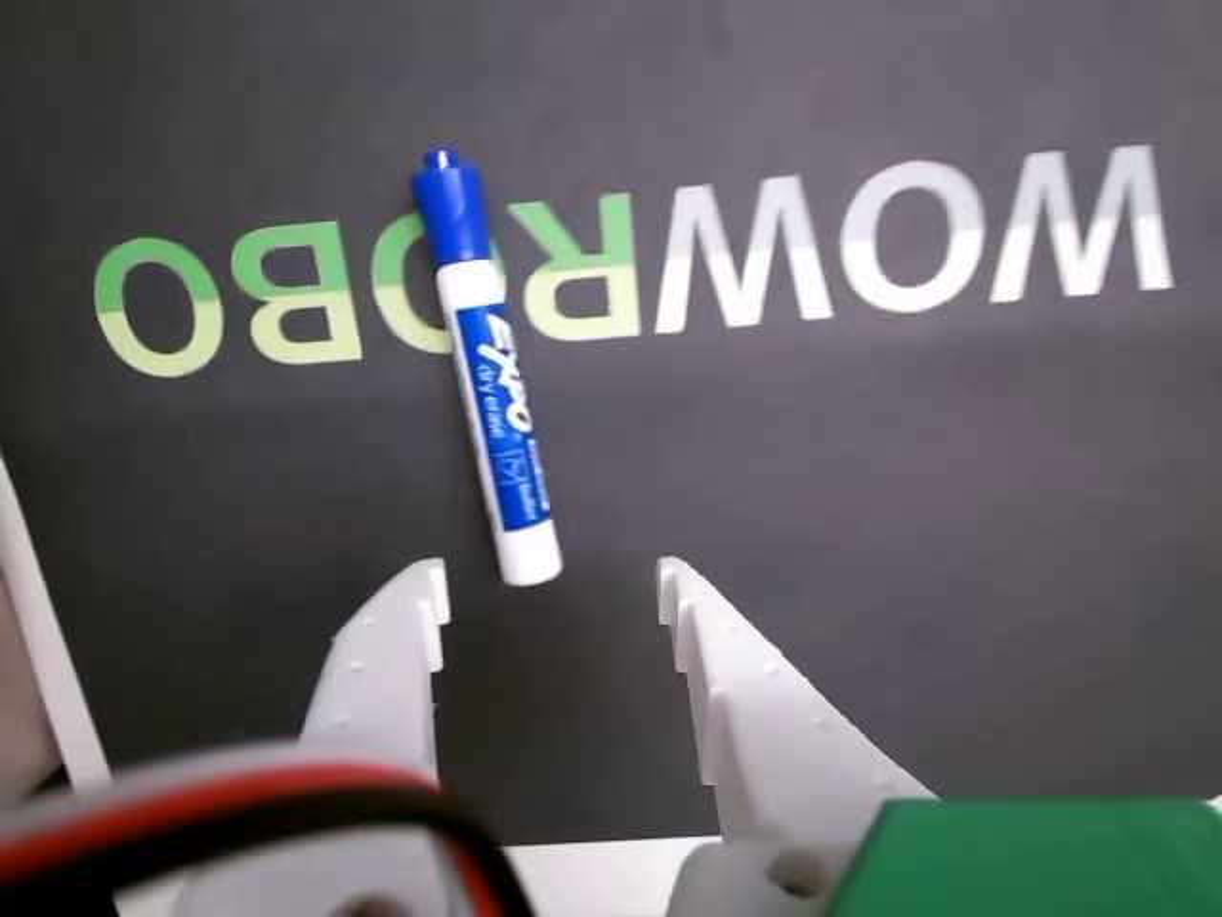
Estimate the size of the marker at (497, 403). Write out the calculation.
Physical size ≈ 12.1 cm
Opposite edges: (439, 149), (538, 581)
Size in the image = sqrt((538 - 439)^2 + (581 - 149)^2) = 443 px
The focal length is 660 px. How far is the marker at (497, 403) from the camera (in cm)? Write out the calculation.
Depth = focal length * physical size / size in the image = 660 * 12.1 / 443 = 18.0 cm
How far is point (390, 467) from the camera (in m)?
0.207
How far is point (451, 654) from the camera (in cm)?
22.2
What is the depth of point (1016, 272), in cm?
18.6
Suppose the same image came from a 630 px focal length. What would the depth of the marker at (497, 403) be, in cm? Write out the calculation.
Depth = focal length * physical size / size in the image = 630 * 12.1 / 443 = 17.2 cm
